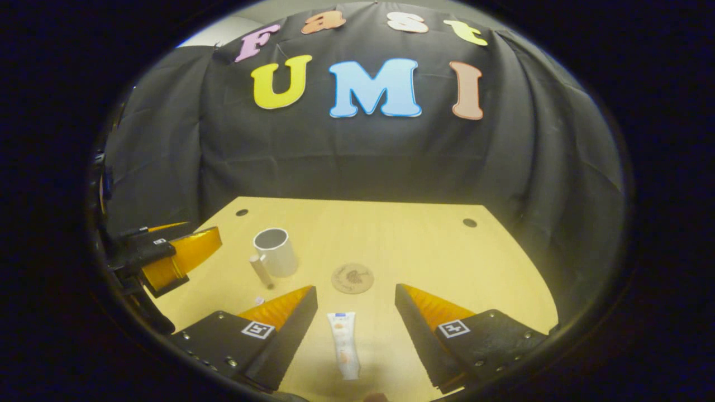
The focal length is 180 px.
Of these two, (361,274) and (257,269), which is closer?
(257,269)

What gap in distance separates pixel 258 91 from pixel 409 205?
892mm

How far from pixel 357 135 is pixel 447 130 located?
354mm

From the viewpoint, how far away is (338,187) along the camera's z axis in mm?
765

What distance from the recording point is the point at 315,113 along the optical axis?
2.030 ft

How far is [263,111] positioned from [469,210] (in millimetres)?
1003

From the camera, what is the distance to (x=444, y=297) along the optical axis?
1.004 ft

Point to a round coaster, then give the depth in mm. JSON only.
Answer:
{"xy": [352, 278], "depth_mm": 381}

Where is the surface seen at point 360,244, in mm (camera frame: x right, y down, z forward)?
(6, 123, 492)

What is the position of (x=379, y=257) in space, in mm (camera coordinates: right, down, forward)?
(54, 150, 442)

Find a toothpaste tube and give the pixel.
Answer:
(345,345)

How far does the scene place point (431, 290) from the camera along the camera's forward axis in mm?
332

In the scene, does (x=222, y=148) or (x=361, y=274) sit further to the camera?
(x=222, y=148)

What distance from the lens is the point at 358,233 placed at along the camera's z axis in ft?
1.761

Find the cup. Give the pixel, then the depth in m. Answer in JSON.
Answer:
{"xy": [275, 252], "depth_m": 0.328}

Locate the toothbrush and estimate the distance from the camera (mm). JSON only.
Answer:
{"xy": [261, 271], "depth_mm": 290}

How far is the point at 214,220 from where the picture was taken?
568 millimetres

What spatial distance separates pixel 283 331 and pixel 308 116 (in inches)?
29.92

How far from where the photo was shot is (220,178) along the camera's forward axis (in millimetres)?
779

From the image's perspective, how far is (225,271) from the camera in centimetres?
35.4

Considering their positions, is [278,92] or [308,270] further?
[278,92]
